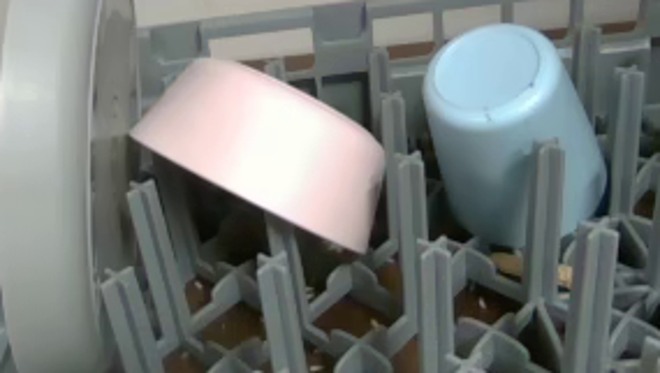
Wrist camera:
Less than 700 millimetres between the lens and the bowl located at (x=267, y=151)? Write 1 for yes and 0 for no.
1
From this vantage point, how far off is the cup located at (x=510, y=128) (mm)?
305 millimetres
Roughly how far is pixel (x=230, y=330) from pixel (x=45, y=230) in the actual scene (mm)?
137 millimetres
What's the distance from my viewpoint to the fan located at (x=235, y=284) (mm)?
No fan in this image
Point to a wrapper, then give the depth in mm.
Not in the image
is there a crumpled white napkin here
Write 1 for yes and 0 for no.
0
